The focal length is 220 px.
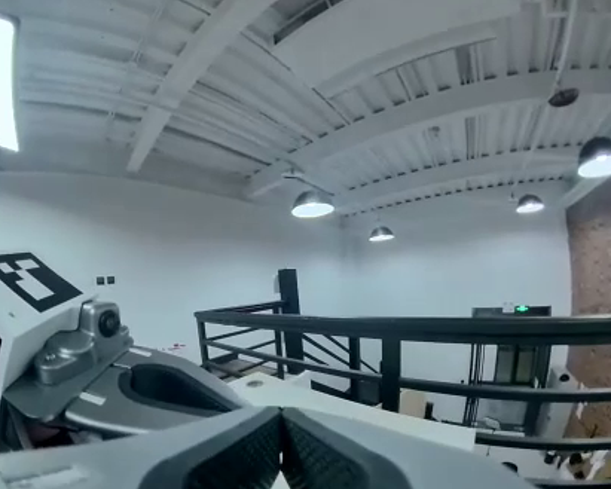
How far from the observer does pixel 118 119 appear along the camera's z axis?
1.959m

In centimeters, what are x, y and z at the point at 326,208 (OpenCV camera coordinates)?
(25.5, -43.8, 280.8)

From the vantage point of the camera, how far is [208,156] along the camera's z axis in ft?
10.418

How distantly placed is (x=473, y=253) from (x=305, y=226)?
408.8cm

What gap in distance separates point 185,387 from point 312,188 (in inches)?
189.22

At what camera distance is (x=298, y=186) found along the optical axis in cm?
462.0

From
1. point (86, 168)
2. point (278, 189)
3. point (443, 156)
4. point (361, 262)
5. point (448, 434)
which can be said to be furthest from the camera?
point (361, 262)

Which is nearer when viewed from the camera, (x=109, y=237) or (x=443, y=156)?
(x=109, y=237)

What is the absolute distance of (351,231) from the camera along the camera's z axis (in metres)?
6.811

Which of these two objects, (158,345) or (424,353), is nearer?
(158,345)

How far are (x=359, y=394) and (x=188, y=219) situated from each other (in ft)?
13.970

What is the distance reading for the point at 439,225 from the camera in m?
5.419

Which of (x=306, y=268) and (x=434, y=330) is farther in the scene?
(x=306, y=268)

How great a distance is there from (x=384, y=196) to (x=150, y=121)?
4.040 metres

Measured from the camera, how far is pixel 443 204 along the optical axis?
17.627 ft

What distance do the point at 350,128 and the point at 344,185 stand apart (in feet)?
6.316

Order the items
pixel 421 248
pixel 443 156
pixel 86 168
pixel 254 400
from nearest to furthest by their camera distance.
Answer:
pixel 254 400, pixel 86 168, pixel 443 156, pixel 421 248

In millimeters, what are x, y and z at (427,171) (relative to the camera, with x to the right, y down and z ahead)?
(2235, -1402, 4011)

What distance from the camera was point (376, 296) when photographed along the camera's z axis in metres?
6.124

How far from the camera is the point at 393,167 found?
13.194 ft

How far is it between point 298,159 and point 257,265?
187.9 centimetres

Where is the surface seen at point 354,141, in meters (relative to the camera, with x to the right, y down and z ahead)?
(0.604, -1.268, 2.757)

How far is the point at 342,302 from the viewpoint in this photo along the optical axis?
5.978 meters
